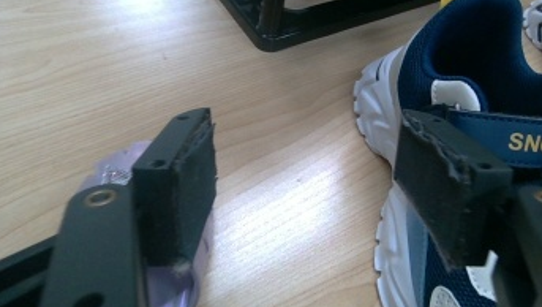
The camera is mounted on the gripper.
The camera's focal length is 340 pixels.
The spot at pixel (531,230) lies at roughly 6.2 centimeters from the camera.
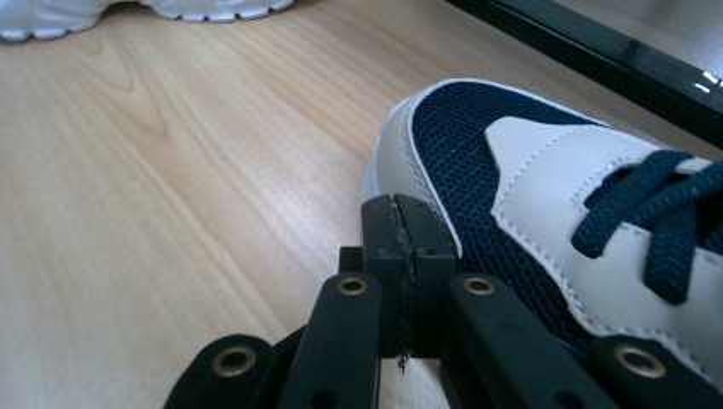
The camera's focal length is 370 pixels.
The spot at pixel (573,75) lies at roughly 19.3 centimeters from the camera.
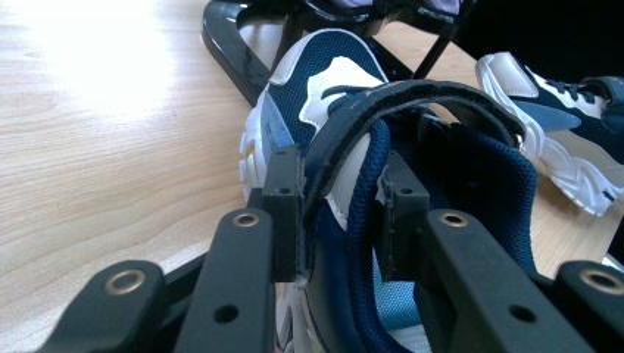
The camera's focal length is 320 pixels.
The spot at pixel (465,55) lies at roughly 64.7 centimeters from the camera.
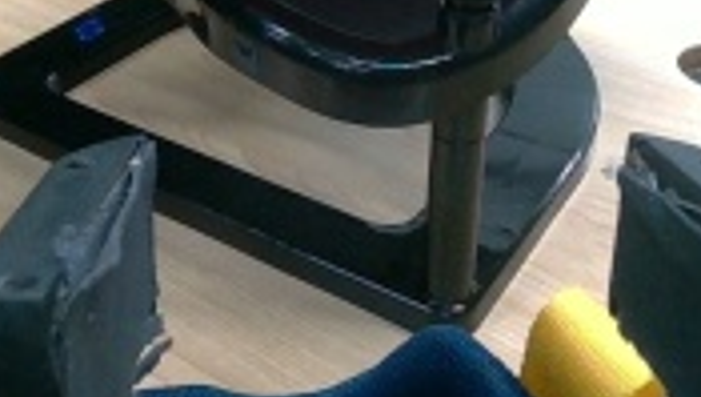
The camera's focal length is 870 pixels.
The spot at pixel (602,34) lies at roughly 45.3 centimeters from the camera.
